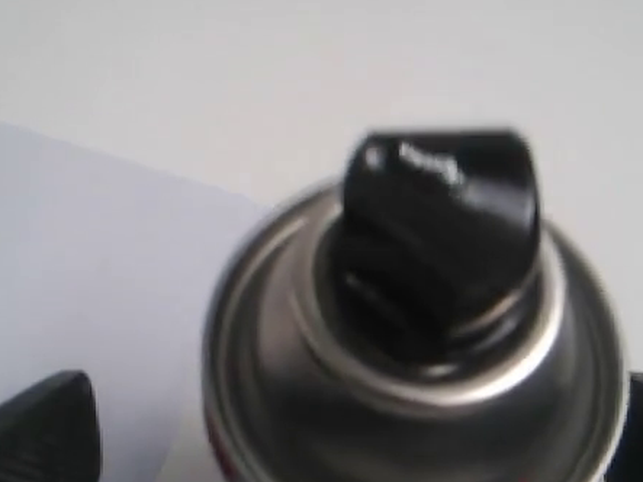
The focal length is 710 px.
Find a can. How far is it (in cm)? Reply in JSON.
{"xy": [412, 449], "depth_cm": 8.4}
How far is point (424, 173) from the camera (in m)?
0.072
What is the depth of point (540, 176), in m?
0.278
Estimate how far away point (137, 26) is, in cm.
31.6
